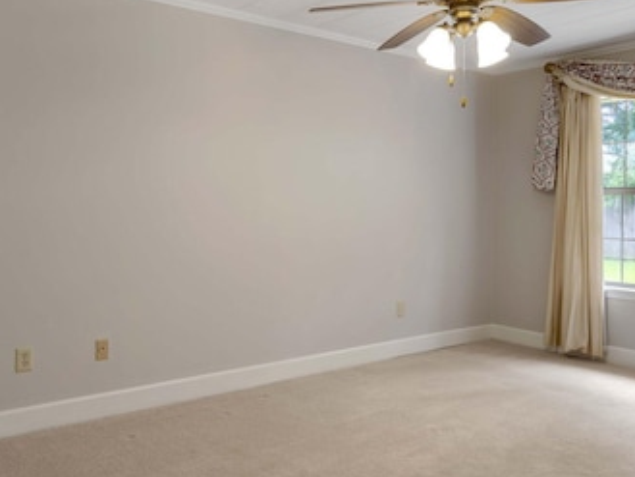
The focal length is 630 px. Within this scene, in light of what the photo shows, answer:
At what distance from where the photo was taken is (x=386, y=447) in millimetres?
3157

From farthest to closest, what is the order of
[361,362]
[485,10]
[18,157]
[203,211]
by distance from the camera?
[361,362], [203,211], [18,157], [485,10]

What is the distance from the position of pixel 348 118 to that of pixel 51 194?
216 cm

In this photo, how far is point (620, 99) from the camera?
4.76 meters

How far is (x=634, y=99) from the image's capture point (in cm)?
457

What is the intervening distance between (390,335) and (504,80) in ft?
8.16

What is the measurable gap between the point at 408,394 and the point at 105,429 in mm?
1789

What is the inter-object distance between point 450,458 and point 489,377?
1.49m

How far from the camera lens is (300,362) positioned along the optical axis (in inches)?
174

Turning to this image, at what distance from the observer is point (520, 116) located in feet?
17.7

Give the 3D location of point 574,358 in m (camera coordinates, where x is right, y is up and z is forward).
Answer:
(2.02, -0.93, 4.93)

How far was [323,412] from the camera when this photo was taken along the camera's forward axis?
3.67 metres

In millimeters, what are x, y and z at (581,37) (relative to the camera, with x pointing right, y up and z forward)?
(1931, 1467, 4502)

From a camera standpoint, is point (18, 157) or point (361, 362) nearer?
point (18, 157)

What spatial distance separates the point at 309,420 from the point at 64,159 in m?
1.95

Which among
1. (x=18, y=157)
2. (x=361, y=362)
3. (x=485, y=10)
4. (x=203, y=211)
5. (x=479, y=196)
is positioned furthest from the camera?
(x=479, y=196)

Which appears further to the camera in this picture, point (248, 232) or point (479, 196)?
point (479, 196)

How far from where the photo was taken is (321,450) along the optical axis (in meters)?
3.11

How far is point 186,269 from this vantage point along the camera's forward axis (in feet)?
12.8

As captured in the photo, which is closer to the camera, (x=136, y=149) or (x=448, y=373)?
(x=136, y=149)

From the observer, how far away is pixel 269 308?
4268mm

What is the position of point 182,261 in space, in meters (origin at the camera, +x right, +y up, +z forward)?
(-0.82, -0.14, 3.87)

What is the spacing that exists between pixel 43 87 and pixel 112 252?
0.95m
